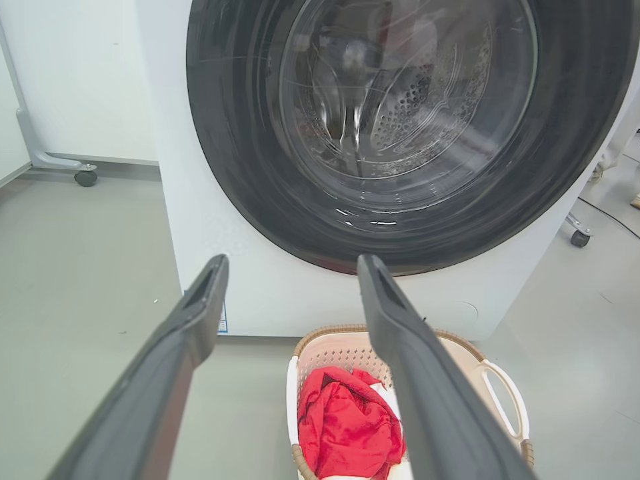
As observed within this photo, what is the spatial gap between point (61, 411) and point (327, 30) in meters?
0.65

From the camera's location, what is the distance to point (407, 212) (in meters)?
0.46

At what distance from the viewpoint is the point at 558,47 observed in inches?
14.06

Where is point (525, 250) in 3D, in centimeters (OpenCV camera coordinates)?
(32.1, 1.7, 52.7)

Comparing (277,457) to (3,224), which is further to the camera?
(3,224)

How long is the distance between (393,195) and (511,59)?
204 millimetres

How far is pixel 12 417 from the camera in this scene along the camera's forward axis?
1.395 ft

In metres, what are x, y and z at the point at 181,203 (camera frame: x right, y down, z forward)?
(-0.188, -0.051, 0.429)

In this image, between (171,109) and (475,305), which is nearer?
(171,109)

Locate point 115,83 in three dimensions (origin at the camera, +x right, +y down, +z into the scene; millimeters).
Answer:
(-655, -505, 987)

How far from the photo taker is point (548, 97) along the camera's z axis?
1.277ft

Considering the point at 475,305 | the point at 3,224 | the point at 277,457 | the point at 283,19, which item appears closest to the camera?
the point at 283,19

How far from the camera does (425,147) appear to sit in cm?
47.0

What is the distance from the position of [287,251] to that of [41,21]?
1100 mm

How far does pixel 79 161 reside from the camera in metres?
1.13

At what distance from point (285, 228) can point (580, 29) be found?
0.38m

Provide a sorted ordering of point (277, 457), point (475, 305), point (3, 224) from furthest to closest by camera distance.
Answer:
point (3, 224) → point (475, 305) → point (277, 457)

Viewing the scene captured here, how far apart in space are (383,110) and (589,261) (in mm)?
993

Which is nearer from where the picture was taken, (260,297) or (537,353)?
(260,297)

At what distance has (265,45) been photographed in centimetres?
33.1

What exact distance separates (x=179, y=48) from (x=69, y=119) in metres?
1.03

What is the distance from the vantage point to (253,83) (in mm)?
352

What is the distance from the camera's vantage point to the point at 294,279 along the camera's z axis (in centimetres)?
52.3
